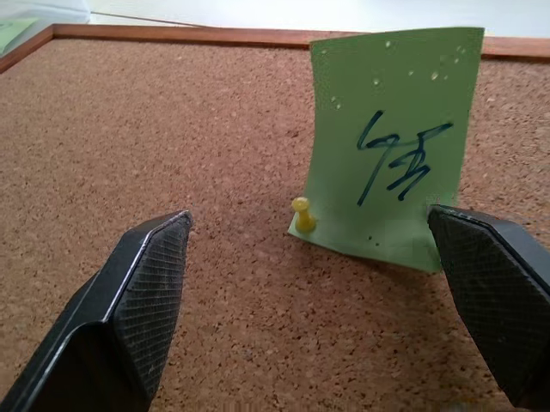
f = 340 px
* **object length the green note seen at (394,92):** 2.7 in.
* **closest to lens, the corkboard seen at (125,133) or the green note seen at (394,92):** The green note.
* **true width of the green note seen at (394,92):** 1.8 in.
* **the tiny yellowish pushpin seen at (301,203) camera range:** 4.5 in.
